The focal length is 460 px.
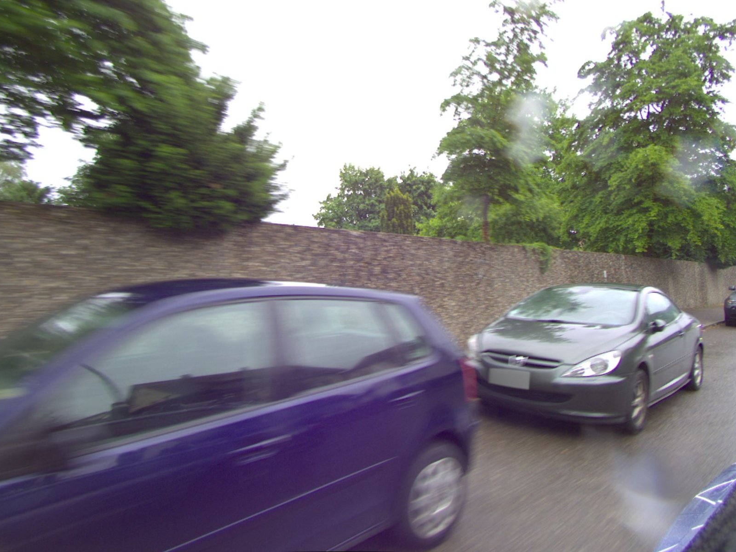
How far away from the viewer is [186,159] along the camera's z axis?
504cm

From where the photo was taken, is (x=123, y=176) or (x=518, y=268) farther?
(x=518, y=268)

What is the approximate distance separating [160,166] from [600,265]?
45.0 ft

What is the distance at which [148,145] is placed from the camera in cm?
485

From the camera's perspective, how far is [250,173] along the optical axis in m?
5.70

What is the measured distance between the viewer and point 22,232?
4501 millimetres

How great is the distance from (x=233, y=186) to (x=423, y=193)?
46.3 meters

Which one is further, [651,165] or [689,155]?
[689,155]

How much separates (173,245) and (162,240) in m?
0.15

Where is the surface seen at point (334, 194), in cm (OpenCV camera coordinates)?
(-378, -867, 5046)

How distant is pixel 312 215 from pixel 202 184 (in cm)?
4074

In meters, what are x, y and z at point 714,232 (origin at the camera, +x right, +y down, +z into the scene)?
(12.99, -1.59, 17.91)

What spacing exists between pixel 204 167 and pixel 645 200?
57.0 ft

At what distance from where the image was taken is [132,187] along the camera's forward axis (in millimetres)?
5062

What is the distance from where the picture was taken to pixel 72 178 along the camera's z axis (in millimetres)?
5013

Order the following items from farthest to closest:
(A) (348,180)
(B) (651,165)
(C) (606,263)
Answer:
1. (A) (348,180)
2. (B) (651,165)
3. (C) (606,263)

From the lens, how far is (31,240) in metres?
4.55

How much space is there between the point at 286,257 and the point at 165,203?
199cm

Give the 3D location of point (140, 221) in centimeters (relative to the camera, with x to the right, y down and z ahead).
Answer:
(-273, -62, 533)

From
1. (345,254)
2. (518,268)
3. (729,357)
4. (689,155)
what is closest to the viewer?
(345,254)

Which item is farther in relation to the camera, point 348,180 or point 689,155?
point 348,180

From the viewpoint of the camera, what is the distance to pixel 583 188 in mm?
20028

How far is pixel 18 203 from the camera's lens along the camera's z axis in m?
4.48
